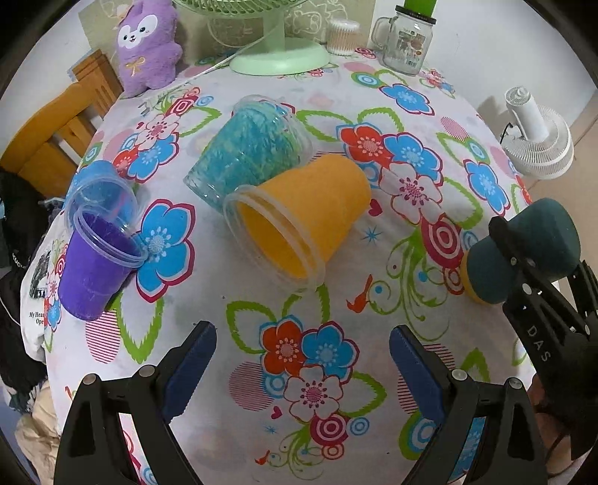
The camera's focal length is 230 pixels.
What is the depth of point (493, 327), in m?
0.155
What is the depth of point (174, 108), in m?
0.243
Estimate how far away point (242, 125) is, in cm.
13.3
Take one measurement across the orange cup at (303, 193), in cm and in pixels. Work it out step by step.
Real span ≈ 9.5 cm
Edge pixels: (259, 262), (329, 154)
Apparent span = √((329 − 259)² + (262 − 154)²) = 129 px
